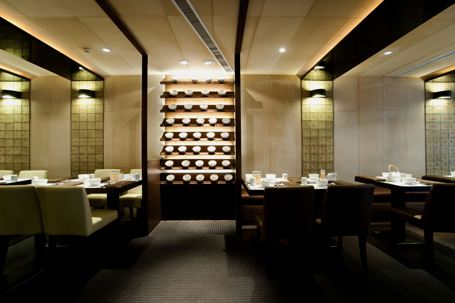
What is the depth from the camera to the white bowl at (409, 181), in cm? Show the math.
Edge pixels: (401, 179), (416, 179)
Physical size across the view ≈ 16.7 cm
Apparent size = 416 - 401 = 15 px
Focal length ≈ 200 px
Distance = focal length × physical size / apparent size = 200 × 16.7 / 15 = 222.7 cm
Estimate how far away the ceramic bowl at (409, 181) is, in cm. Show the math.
Edge pixels: (401, 179), (416, 179)
Physical size across the view ≈ 16.7 cm
Apparent size = 416 - 401 = 15 px
Distance = focal length × physical size / apparent size = 200 × 16.7 / 15 = 222.7 cm
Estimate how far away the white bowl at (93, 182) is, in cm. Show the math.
Edge pixels: (87, 181), (100, 179)
Physical size across the view ≈ 15.9 cm
Apparent size = √((100 - 87)² + (181 - 179)²) = 13 px
Distance = focal length × physical size / apparent size = 200 × 15.9 / 13 = 244.6 cm
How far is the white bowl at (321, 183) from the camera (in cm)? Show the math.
Edge pixels: (315, 181), (328, 181)
Physical size across the view ≈ 14.7 cm
Apparent size = 328 - 315 = 13 px
Distance = focal length × physical size / apparent size = 200 × 14.7 / 13 = 226.2 cm
